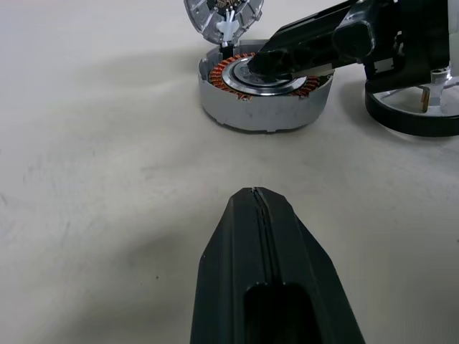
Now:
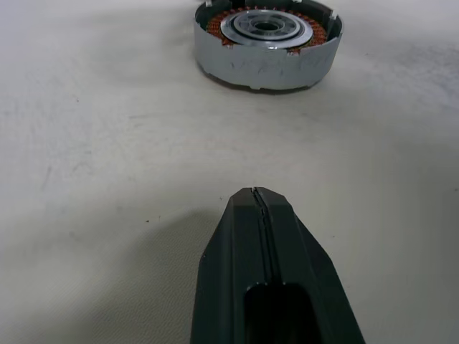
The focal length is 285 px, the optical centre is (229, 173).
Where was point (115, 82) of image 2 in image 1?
[131, 132]
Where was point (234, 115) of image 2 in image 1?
[238, 161]
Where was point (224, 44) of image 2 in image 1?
[227, 97]
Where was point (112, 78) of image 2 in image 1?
[128, 128]
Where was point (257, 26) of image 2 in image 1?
[257, 77]
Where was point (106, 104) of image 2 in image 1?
[123, 154]
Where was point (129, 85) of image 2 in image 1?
[143, 135]
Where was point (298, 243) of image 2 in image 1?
on the gripper
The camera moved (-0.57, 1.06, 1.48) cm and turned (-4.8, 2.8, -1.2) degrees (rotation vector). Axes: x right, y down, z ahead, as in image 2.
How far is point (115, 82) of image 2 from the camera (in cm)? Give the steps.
Same point in image 1: (131, 132)
Lens distortion: small
Without the rotation = (131, 132) rotated by (4.8, -2.8, 1.2) degrees = (115, 104)
Parallax in y = 104 - 82 = 22 px
Pixels from centre = 104 - 173 = -69 px
Depth = (focal length * move down - pixels from centre * move ahead) / parallax = (285 * 1.06 - (-69) * 1.48) / 22 = (302.1 - (-102.12)) / 22 = 404.22 / 22 = 18.4 cm
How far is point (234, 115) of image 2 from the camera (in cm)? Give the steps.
Same point in image 1: (238, 161)
Lens distortion: small
Without the rotation = (238, 161) rotated by (4.8, -2.8, 1.2) degrees = (225, 137)
Parallax in y = 137 - 115 = 22 px
Pixels from centre = 137 - 173 = -36 px
Depth = (focal length * move down - pixels from centre * move ahead) / parallax = (285 * 1.06 - (-36) * 1.48) / 22 = (302.1 - (-53.28)) / 22 = 355.38 / 22 = 16.2 cm
